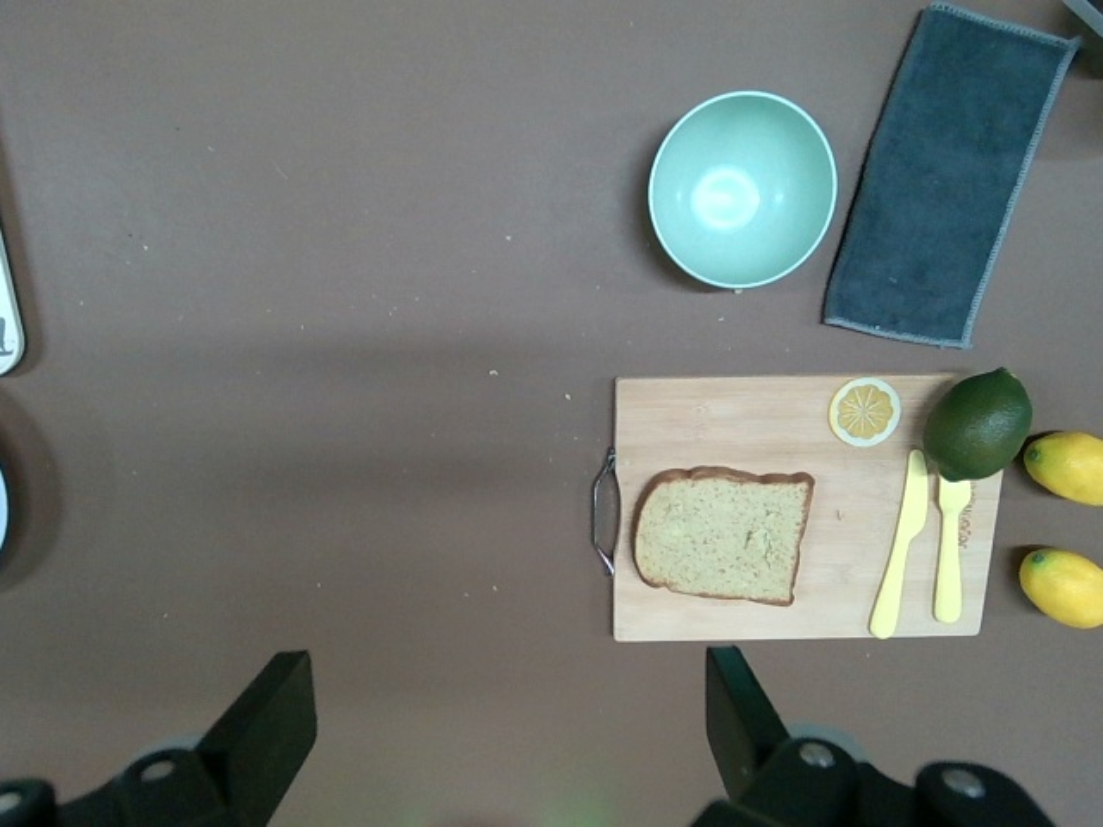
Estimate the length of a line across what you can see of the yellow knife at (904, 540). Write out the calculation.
Real size ≈ 16.6 cm
Edge pixels: (882, 638), (924, 458)
Size in pixels = √((924 − 882)² + (638 − 458)²) = 185 px
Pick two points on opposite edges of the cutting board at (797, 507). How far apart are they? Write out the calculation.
Real size ≈ 23.6 cm
Edge pixels: (621, 507), (898, 507)
Size in pixels = 898 − 621 = 277 px
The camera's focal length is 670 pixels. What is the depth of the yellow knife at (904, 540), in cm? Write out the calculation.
Depth = focal length × real size ÷ size in pixels = 670 × 16.6 ÷ 185 = 60.1 cm
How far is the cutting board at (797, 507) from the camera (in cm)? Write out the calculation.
Depth = focal length × real size ÷ size in pixels = 670 × 23.6 ÷ 277 = 57.1 cm
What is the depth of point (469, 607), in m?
0.59
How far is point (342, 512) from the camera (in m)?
0.57
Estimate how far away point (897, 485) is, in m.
0.56
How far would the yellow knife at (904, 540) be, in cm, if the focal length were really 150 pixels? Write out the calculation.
Depth = focal length × real size ÷ size in pixels = 150 × 16.6 ÷ 185 = 13.5 cm
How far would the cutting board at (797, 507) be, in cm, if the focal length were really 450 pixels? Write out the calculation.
Depth = focal length × real size ÷ size in pixels = 450 × 23.6 ÷ 277 = 38.3 cm
